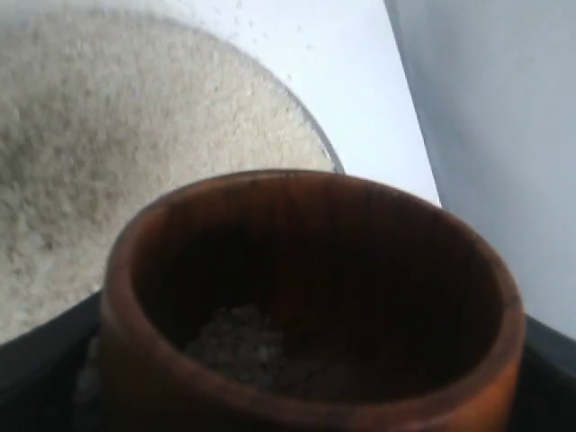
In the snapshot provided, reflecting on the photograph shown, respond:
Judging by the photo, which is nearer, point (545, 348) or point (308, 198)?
point (545, 348)

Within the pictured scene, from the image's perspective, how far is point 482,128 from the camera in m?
0.439

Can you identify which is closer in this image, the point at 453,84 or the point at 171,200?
the point at 171,200

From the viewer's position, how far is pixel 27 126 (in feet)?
0.542

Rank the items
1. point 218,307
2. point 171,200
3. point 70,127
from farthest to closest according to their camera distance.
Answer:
point 70,127, point 218,307, point 171,200

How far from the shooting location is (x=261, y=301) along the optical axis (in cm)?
12.3

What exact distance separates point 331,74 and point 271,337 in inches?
11.14

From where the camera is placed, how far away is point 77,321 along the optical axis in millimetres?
84

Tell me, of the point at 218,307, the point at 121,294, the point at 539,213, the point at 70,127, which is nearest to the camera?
the point at 121,294

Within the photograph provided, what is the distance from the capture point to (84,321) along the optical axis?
8.4cm

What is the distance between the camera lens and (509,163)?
42.3 centimetres

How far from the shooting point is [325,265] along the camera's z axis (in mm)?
121

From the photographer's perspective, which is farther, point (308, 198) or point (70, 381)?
point (308, 198)

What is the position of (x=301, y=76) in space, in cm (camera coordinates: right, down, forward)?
(1.1, -9.3, 34.0)

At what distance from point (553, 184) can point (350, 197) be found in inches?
13.97

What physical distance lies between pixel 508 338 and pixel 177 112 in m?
0.182

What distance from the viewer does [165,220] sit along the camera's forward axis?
0.095 m

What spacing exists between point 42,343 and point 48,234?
104mm

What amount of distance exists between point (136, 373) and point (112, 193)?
0.459ft

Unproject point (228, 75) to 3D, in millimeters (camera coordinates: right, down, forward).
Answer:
(-32, -66, 241)

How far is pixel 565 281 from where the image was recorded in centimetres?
38.8

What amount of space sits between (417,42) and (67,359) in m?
0.484

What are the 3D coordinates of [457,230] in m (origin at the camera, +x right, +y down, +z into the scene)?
(0.038, 0.007, 0.099)
